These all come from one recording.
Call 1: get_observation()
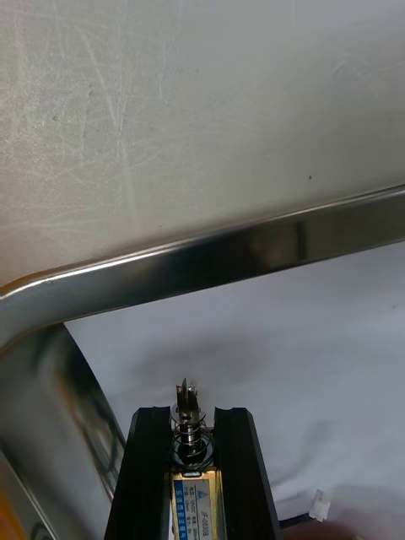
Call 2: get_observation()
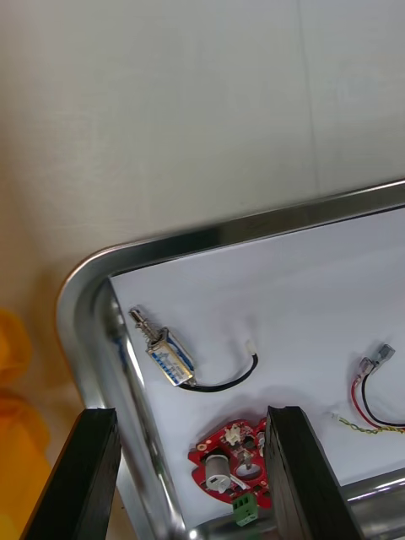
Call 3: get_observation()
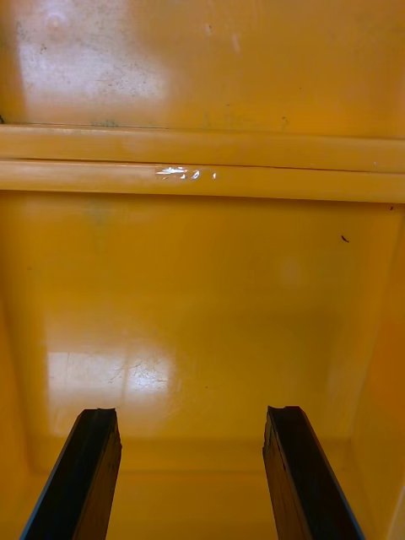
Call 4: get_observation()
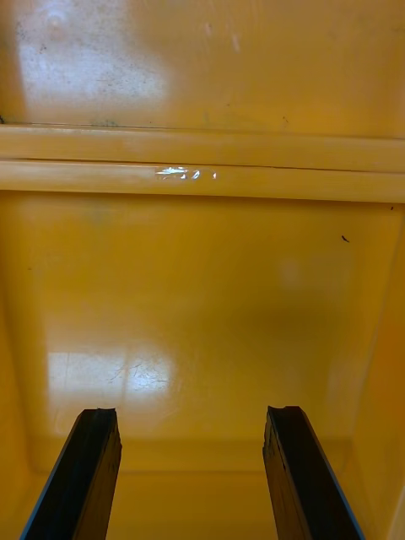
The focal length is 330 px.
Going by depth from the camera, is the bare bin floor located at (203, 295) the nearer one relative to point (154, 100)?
no
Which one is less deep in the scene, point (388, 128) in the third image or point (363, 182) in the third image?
point (363, 182) in the third image
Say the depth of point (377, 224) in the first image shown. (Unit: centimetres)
6.9
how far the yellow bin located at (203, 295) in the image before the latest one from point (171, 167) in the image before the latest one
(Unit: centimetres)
11.9
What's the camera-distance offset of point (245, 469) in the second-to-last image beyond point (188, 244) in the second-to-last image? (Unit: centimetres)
7.3
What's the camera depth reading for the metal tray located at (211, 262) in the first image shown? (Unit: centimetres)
7.2
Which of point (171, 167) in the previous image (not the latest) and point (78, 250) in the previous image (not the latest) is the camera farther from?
point (78, 250) in the previous image (not the latest)
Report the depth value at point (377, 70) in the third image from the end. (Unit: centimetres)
17.5
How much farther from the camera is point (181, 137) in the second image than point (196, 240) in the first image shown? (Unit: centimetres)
10.0
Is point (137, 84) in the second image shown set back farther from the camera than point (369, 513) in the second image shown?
no
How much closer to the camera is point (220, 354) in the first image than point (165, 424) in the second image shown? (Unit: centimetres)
10.5
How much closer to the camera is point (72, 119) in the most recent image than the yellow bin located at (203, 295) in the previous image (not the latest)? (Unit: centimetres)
4.1
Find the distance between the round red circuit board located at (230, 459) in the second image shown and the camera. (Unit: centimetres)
22.3
